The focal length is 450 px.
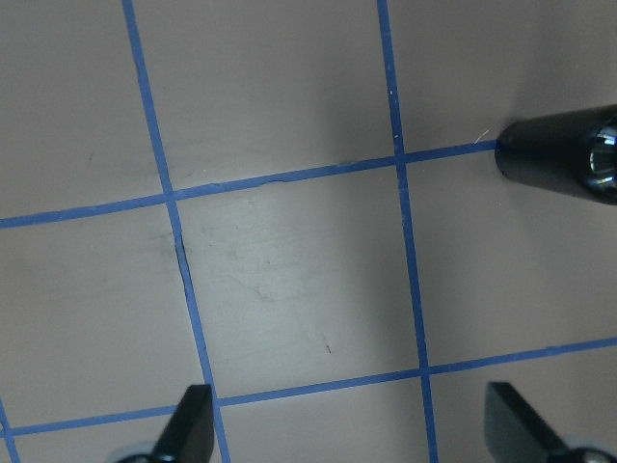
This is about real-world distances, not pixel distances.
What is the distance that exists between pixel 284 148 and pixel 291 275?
135mm

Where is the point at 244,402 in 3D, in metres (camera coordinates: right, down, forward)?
(-0.078, 0.195, 0.507)

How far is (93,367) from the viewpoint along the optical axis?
49.5cm

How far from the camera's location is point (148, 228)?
0.47m

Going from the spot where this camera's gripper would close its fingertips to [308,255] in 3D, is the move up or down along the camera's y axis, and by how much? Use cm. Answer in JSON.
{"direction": "up", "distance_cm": 3.2}

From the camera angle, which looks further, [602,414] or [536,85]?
[602,414]

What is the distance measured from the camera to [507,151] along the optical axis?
427 mm

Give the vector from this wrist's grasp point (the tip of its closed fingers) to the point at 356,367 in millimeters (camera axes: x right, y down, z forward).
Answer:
(37, 96, 340)

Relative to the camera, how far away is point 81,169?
0.45 metres

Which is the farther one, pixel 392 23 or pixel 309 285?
pixel 309 285

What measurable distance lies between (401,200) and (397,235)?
0.125 feet

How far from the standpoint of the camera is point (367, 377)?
504mm

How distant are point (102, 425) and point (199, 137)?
1.136 ft

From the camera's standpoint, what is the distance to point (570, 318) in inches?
19.45

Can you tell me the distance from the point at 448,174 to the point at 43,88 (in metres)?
0.41

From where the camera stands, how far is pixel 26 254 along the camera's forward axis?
469mm

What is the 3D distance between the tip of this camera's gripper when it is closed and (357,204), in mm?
319

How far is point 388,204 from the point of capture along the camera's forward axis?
46.7 cm

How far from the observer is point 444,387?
507 millimetres

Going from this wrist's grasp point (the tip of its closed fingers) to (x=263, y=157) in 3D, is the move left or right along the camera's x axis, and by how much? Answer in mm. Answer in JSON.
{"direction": "left", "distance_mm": 62}

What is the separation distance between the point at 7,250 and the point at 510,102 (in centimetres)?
54.3

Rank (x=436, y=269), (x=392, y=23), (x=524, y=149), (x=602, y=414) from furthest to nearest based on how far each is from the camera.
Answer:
(x=602, y=414)
(x=436, y=269)
(x=392, y=23)
(x=524, y=149)

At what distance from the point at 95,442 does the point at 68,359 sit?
0.11 metres

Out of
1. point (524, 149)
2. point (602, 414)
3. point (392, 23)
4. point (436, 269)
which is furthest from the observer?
point (602, 414)

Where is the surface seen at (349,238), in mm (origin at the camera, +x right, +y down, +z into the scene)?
(39, 9, 473)

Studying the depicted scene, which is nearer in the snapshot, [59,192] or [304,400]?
[59,192]

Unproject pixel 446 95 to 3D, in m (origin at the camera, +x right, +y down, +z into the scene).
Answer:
(0.134, -0.136, 0.447)
